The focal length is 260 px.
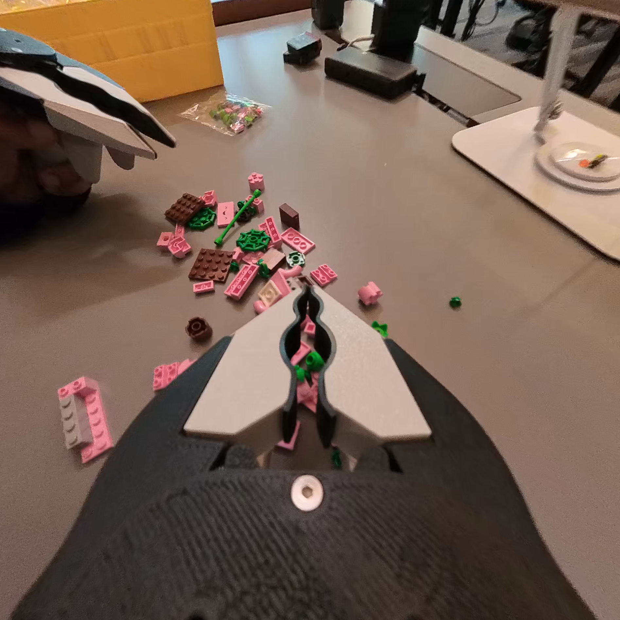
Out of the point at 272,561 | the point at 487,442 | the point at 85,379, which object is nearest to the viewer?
the point at 272,561

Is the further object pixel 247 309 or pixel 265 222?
pixel 265 222

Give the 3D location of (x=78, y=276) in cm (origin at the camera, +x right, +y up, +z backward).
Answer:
(-20.1, 2.9, -22.8)

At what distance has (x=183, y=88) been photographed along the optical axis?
38.8 cm

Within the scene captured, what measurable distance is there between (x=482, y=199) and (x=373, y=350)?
10.21 inches

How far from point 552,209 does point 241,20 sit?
2.391 ft

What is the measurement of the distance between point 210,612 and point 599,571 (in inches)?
7.72

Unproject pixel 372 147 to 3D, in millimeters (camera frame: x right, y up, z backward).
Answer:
(74, 191, -312)

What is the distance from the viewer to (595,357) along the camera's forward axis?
179mm

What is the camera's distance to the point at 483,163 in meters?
0.28

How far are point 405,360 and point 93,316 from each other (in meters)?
0.24

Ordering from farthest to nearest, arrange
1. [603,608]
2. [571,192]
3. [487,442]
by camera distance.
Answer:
[571,192] → [603,608] → [487,442]

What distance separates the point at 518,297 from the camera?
20.5 centimetres

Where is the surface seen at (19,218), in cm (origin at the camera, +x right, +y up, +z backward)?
(-27.9, 8.8, -25.2)

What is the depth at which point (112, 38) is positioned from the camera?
31.9 centimetres

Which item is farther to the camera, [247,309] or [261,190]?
[261,190]

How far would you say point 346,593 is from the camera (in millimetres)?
39

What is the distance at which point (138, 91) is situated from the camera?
1.214ft

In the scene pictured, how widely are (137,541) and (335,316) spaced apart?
0.08 metres

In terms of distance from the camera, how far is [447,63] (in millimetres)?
420

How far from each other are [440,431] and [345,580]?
0.04m

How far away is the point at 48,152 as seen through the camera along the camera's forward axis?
0.22 meters

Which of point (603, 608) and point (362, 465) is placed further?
point (603, 608)
